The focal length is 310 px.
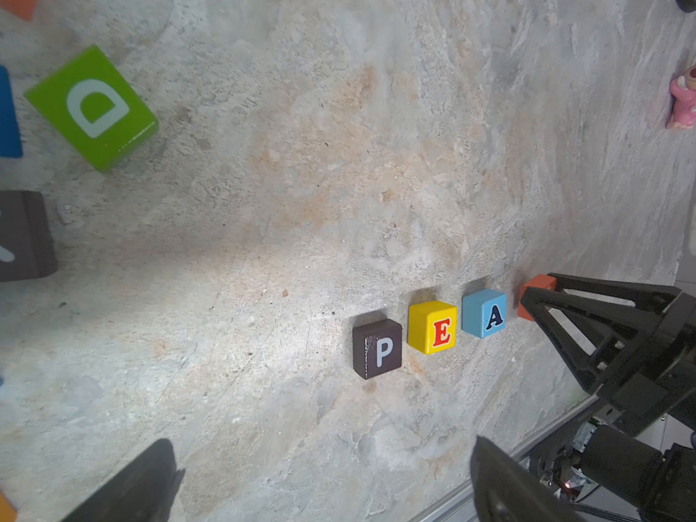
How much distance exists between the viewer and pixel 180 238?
0.456ft

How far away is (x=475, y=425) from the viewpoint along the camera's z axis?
0.29 metres

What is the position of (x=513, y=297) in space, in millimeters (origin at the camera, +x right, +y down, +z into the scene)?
(148, 32, 289)

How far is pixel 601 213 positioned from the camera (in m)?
0.35

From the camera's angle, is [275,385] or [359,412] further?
[359,412]

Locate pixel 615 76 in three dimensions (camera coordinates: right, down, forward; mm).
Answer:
(249, -162, 317)

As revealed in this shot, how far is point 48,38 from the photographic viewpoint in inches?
4.23

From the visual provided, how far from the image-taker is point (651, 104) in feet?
1.20

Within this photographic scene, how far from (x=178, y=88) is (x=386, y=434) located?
241 millimetres

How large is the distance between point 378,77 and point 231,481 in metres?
0.23

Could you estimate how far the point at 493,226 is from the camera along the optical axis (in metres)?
0.26

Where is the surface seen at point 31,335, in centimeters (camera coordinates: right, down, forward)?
(-12.9, 2.8, 11.5)

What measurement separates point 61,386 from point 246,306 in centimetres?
8.4

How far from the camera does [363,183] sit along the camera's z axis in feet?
0.62

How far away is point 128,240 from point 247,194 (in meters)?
0.06

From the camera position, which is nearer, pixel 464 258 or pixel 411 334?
pixel 411 334

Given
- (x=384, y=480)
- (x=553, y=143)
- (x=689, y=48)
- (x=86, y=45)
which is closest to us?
(x=86, y=45)

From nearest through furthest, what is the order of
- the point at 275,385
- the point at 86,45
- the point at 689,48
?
1. the point at 86,45
2. the point at 275,385
3. the point at 689,48

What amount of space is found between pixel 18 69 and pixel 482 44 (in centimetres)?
24.9

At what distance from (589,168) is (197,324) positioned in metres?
0.37

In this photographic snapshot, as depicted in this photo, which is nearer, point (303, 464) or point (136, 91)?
point (136, 91)

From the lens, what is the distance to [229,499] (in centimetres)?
17.1

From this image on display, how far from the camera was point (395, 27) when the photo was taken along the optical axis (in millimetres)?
183
